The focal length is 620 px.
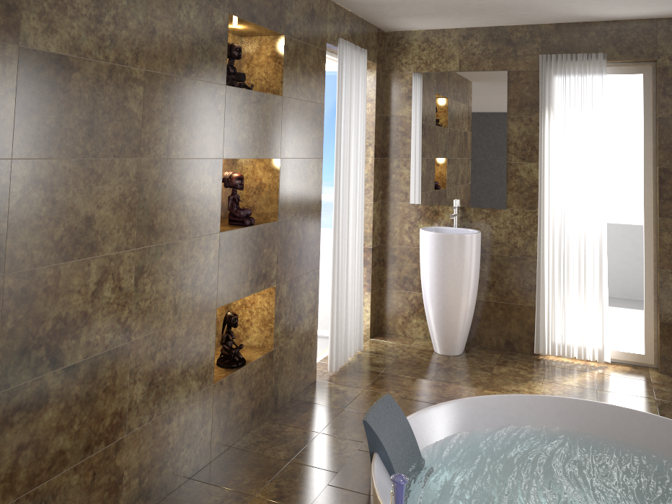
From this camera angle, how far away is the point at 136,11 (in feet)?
7.65

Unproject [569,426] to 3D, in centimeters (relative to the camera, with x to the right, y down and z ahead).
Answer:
(121, 87, 349)

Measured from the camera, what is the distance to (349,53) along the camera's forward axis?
4.22m

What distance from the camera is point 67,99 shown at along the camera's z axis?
210cm

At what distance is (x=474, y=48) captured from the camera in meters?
4.74

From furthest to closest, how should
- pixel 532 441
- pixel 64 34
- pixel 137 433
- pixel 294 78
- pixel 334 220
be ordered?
1. pixel 334 220
2. pixel 294 78
3. pixel 532 441
4. pixel 137 433
5. pixel 64 34

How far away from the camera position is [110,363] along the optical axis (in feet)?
8.23

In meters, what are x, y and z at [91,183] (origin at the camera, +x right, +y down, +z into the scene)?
(-0.88, -0.25, 2.27)

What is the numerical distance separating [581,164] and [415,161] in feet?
4.16

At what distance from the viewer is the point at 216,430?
326 cm

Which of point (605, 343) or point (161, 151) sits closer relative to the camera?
point (161, 151)

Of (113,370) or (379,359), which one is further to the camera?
(379,359)

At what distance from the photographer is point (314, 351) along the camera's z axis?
4.25m

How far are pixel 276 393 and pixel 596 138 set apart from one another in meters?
2.84

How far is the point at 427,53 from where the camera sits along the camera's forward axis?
16.1ft

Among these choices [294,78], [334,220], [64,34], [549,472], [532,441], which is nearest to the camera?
[64,34]

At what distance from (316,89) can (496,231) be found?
191 cm

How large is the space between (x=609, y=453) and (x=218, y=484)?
1.83m

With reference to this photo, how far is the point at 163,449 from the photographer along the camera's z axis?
289cm

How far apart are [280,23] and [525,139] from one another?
2.26 m

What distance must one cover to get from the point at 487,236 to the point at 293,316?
5.96 ft

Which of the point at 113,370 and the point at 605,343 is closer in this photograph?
the point at 113,370

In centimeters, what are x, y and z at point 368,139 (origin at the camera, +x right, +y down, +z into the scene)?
(27, -90, 499)
